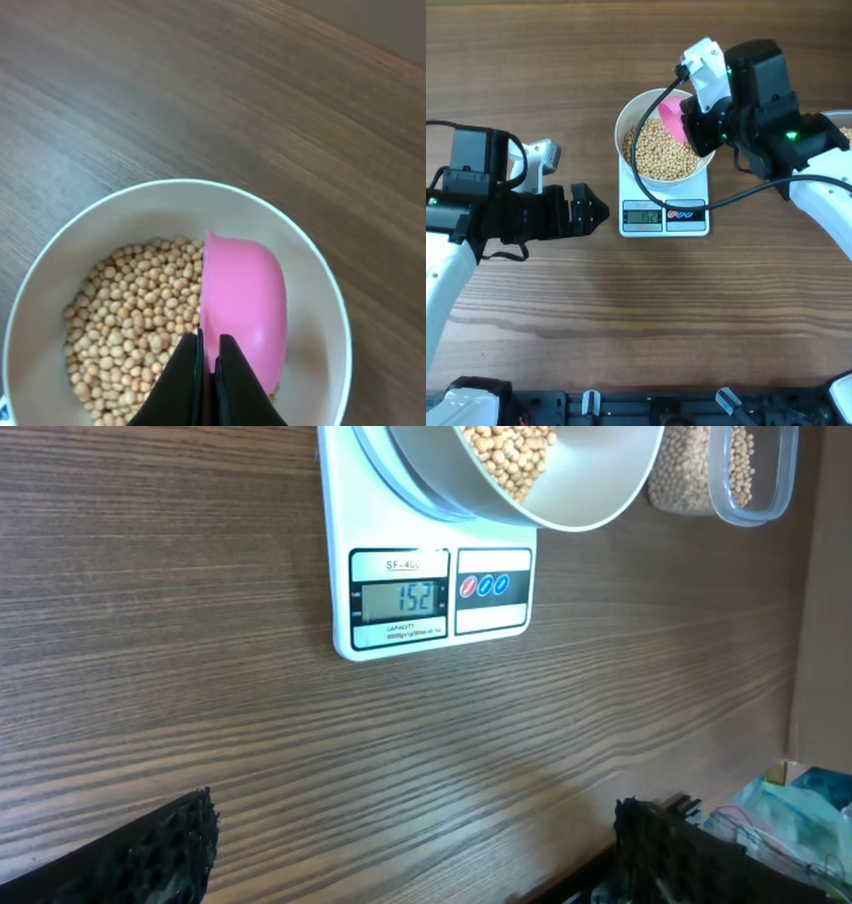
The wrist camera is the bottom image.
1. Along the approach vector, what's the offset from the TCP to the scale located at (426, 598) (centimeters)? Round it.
About 18 cm.
